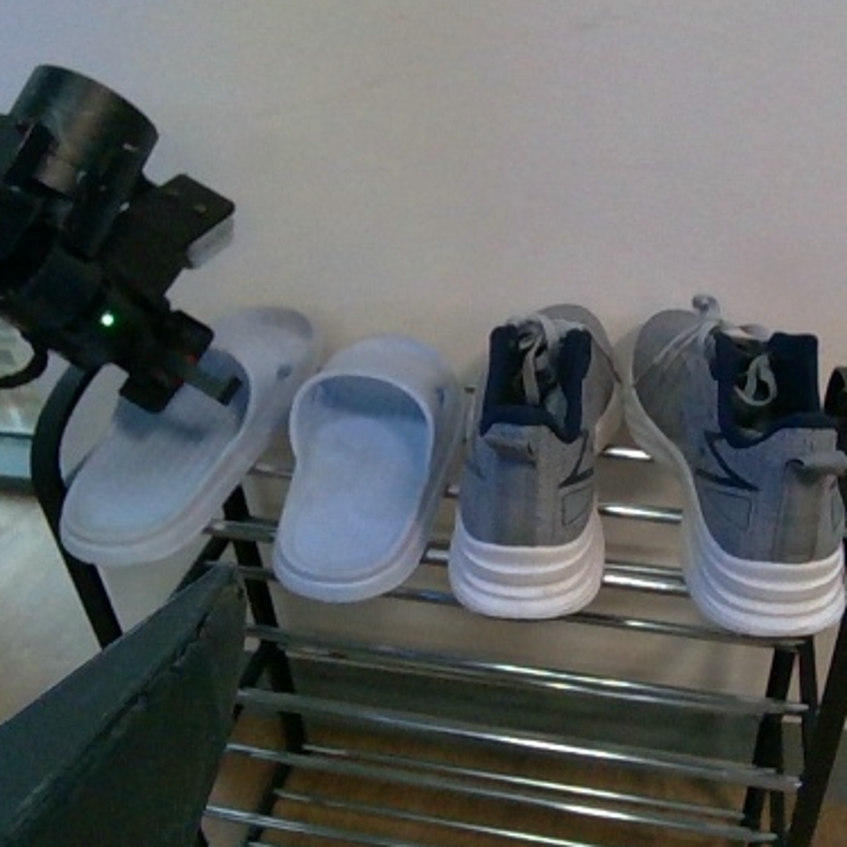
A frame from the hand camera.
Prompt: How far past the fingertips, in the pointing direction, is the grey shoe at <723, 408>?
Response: About 30.6 cm

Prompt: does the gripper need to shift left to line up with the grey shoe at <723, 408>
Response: No

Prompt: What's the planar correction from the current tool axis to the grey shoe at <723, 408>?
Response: Right: 7.8 cm; down: 15.7 cm

